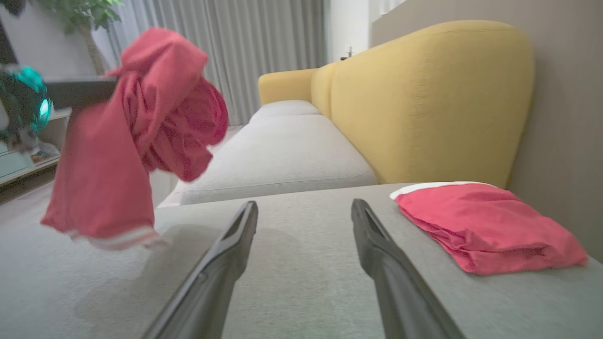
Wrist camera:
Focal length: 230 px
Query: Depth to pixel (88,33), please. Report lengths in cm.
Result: 259.8
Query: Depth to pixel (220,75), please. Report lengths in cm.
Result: 342.9
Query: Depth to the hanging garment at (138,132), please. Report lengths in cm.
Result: 20.0
